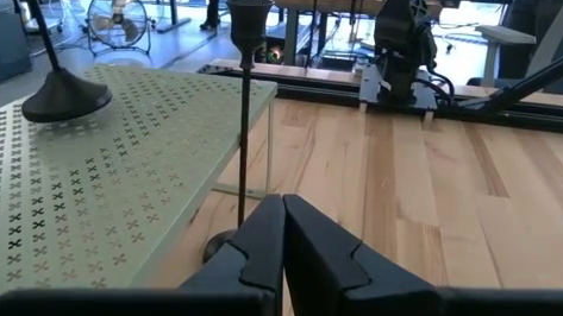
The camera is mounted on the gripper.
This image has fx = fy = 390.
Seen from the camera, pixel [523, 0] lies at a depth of 1747 millimeters.
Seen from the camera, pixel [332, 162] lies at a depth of 537 millimeters.
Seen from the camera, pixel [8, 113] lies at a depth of 310 millimeters.
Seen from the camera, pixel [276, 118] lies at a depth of 652 millimeters.
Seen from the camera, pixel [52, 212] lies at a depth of 207 millimeters.
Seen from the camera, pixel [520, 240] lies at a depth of 423 millimeters.
